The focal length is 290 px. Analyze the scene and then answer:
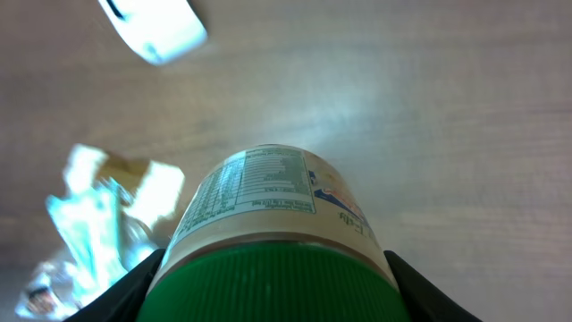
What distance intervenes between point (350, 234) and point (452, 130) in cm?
33.2

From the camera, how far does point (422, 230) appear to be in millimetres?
348

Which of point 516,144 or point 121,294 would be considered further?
point 516,144

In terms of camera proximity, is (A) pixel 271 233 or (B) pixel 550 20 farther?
(B) pixel 550 20

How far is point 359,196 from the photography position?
1.175 ft

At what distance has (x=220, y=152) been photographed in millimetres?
381

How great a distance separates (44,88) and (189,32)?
24.1 cm

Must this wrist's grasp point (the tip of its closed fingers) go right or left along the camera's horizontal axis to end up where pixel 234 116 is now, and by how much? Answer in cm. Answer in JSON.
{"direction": "left", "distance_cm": 6.3}

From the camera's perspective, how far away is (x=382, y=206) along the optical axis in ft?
1.162

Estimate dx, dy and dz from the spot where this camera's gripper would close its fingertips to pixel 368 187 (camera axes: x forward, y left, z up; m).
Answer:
(0.261, -0.105, 0.001)

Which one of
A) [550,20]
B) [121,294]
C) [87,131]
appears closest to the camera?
[121,294]

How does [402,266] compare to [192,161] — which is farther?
[192,161]

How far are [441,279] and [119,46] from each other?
518 mm

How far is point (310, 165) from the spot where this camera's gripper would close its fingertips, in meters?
0.034

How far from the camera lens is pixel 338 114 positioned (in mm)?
361

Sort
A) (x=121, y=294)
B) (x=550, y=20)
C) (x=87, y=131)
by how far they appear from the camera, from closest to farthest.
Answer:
(x=121, y=294) → (x=550, y=20) → (x=87, y=131)

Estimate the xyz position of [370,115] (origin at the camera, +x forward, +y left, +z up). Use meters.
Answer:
(0.356, -0.107, 0.054)

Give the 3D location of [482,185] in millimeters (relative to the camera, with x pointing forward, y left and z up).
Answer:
(339, -235, -31)

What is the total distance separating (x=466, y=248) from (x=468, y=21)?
0.887ft

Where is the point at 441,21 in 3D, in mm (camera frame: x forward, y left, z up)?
(346, -190, 167)

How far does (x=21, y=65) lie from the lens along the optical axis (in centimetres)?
42.0

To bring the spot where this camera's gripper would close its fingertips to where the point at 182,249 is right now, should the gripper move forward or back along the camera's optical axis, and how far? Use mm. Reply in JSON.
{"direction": "back", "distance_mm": 25}

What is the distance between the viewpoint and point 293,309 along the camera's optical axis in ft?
0.173

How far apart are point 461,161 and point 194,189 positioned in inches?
13.21

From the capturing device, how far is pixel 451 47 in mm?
344

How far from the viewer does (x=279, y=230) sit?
2.61 inches

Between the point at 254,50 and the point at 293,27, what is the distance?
0.191 ft
